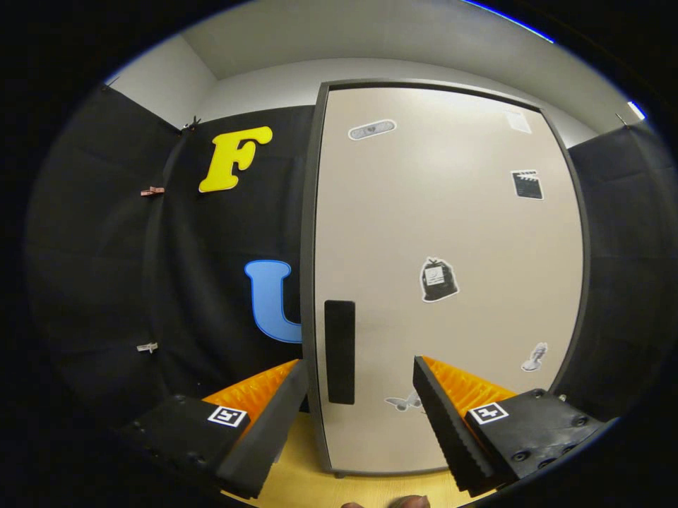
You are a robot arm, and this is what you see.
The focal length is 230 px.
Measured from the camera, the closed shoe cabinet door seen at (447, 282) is 21.4 centimeters away.
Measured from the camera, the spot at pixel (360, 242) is 23.2 centimeters away.
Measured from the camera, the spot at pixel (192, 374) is 65.6 centimeters away.
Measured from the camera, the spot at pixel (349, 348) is 22.2 centimeters away.
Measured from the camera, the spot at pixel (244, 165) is 75.6 centimeters away.
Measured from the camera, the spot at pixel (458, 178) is 21.9 centimeters away.
